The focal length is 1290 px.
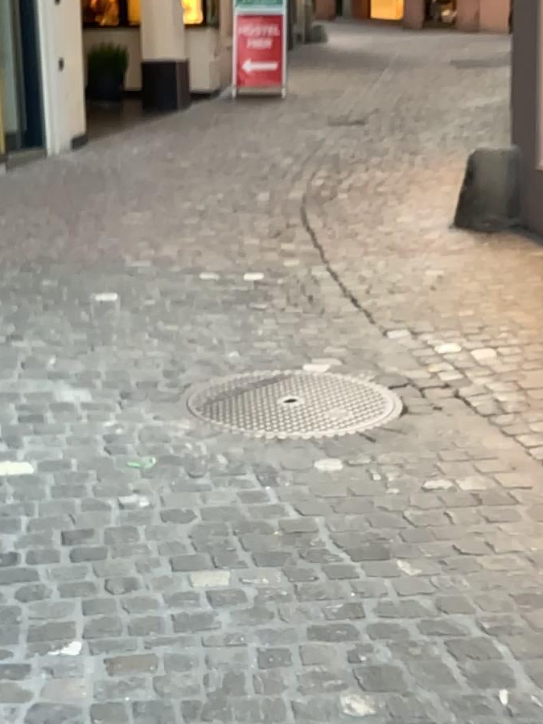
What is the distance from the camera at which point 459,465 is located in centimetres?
361

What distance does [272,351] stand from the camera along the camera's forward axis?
15.4 ft

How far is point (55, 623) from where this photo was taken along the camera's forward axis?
2.65m

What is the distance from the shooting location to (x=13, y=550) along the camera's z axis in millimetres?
2987

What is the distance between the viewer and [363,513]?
3.26 meters

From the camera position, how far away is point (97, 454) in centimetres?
362

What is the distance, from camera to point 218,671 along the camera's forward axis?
248 centimetres

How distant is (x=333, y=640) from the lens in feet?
8.55
